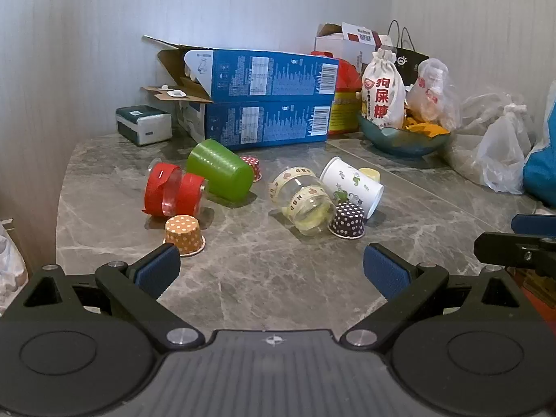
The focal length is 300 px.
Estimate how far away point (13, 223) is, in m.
0.589
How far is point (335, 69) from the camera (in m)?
0.650
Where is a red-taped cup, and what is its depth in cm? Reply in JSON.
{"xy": [173, 191], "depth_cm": 34.1}
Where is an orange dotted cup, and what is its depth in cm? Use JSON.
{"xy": [185, 235], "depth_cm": 30.0}
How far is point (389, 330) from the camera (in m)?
0.060
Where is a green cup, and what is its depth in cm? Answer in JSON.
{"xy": [219, 169], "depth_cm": 40.2}
